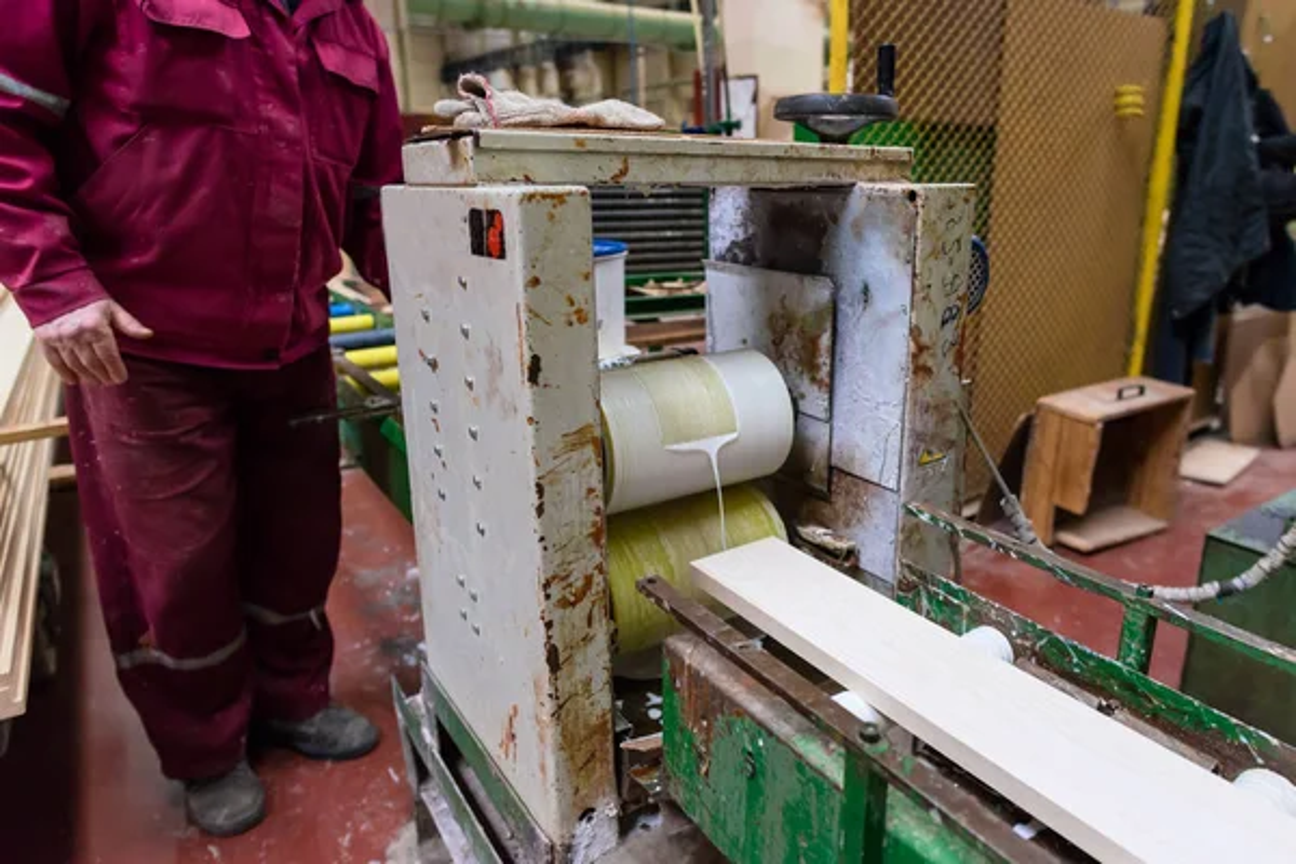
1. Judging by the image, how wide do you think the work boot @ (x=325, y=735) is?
0.10 meters
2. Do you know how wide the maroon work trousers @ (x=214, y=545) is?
0.44 meters
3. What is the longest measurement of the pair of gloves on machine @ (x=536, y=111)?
0.29 meters
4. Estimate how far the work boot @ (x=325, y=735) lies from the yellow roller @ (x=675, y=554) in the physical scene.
1.02 meters
